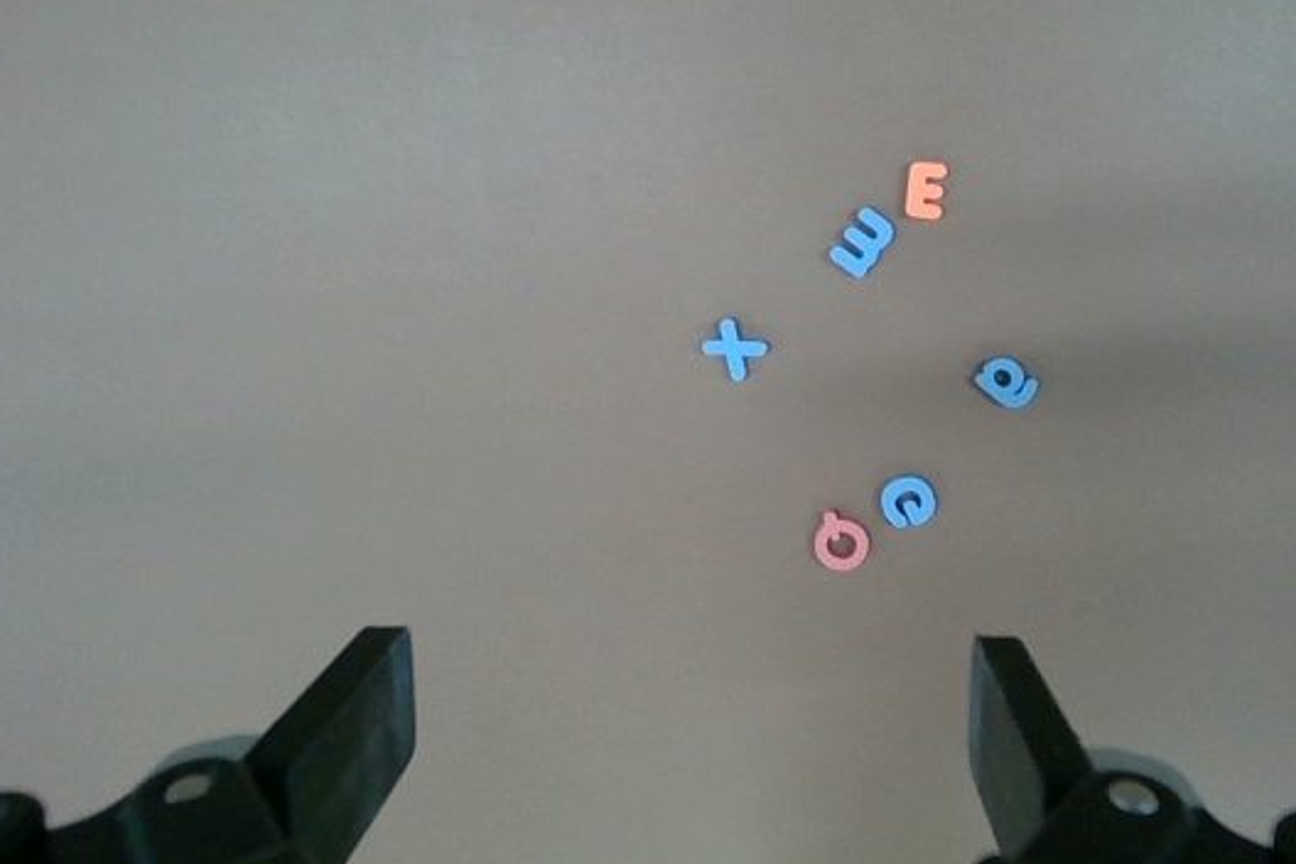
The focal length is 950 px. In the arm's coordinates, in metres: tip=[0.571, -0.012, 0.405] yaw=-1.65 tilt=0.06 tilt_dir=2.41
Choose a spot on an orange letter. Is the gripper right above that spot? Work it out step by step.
Orange letter: at (924, 195)
Where the gripper would land: (762, 332)
Offset right in the image ≈ 0.096 m
Offset up in the image ≈ 0.080 m
Image right, in the arm's axes = (cos(yaw), sin(yaw)) = (cos(-1.65), sin(-1.65)) = (-0.079, -0.997)
Image up, in the arm's axes = (-sin(yaw), cos(yaw)) = (0.997, -0.079)
Move = offset right · image right + offset up · image up = 0.096 · (-0.079, -0.997) + 0.080 · (0.997, -0.079) = (0.072, -0.102) m
Target = tip + move = (0.571, -0.012) + (0.072, -0.102) = (0.643, -0.114) m
Distance to move = √(0.072² + (-0.102)²) = 0.125 m
Lined up (within 0.02 m)? 0.125 ≥ 0.02, so no
